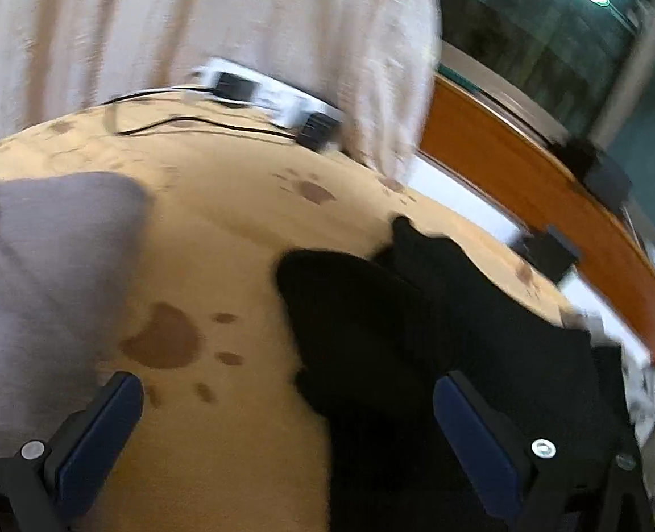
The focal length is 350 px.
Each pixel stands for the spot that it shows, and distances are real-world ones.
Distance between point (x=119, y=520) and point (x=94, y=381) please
5.8 cm
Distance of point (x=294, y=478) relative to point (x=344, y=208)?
25.8 cm
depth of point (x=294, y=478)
13.6 cm
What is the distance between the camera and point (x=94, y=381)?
9.7 cm
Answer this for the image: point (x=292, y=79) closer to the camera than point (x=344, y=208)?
no
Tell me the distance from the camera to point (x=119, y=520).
8.8 cm
